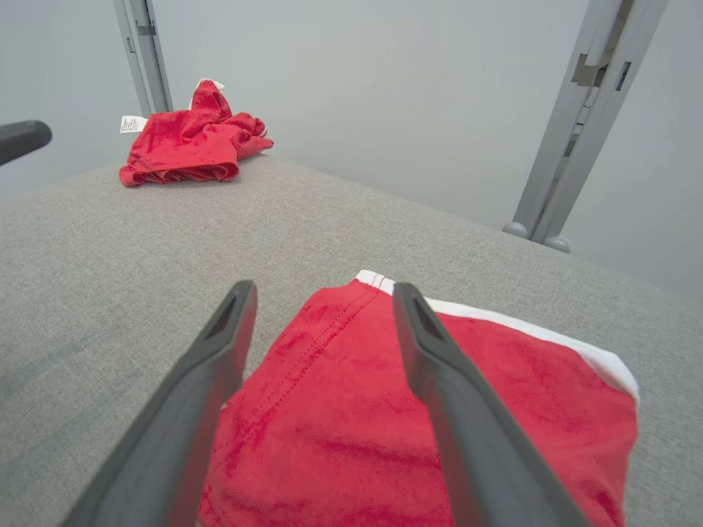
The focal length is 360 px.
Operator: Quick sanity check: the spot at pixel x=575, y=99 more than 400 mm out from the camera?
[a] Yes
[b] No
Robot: a
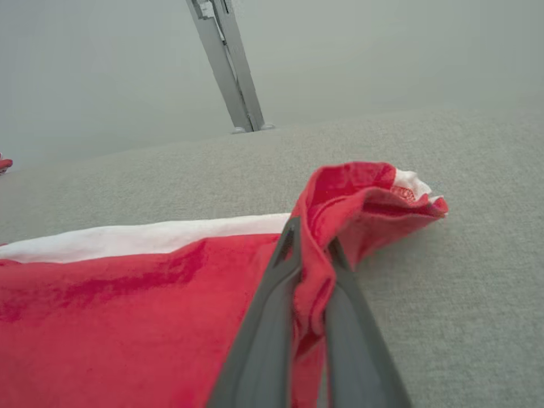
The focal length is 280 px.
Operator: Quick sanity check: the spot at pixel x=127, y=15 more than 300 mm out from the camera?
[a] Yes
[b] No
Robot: a
